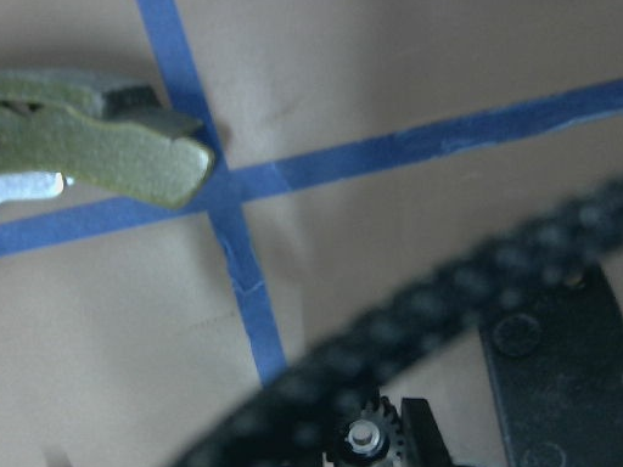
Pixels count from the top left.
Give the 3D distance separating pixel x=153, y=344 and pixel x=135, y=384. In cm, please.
1.7 centimetres
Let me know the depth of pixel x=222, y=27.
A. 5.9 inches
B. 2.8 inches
A. 5.9 inches
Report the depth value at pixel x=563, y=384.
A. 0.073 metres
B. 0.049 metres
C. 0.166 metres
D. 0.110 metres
C. 0.166 metres
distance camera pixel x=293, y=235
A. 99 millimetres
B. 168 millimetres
B. 168 millimetres
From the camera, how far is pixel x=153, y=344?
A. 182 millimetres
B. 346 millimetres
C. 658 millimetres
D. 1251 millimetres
A. 182 millimetres
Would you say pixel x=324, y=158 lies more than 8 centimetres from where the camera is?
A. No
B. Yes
B. Yes
